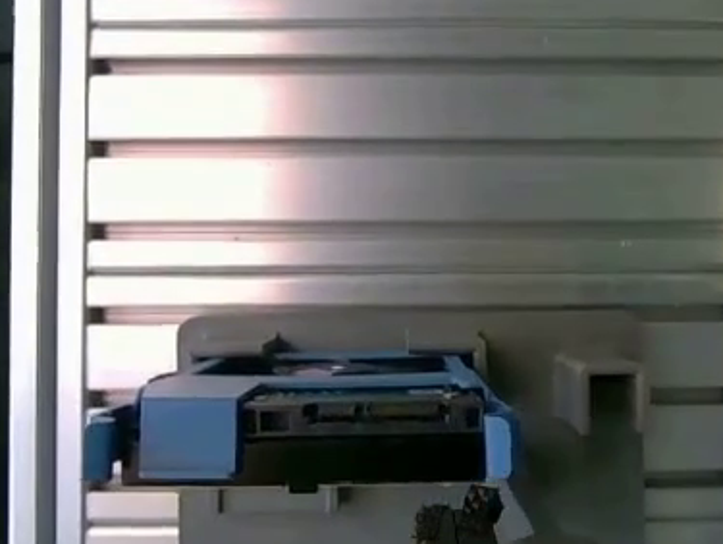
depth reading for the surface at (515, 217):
36.1 cm
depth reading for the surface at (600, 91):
35.8 cm
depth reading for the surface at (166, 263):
37.0 cm
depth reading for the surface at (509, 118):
36.0 cm
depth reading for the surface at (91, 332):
37.2 cm
